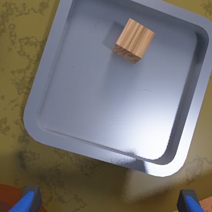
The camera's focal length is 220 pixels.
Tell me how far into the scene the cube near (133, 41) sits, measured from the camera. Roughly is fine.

14 cm

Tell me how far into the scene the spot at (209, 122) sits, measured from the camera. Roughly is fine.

17 cm

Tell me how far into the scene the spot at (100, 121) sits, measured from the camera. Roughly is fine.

16 cm

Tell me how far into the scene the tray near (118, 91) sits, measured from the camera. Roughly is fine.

16 cm

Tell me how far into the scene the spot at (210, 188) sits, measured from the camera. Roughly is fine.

17 cm

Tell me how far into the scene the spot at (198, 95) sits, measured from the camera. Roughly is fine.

16 cm

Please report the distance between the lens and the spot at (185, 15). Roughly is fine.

16 cm

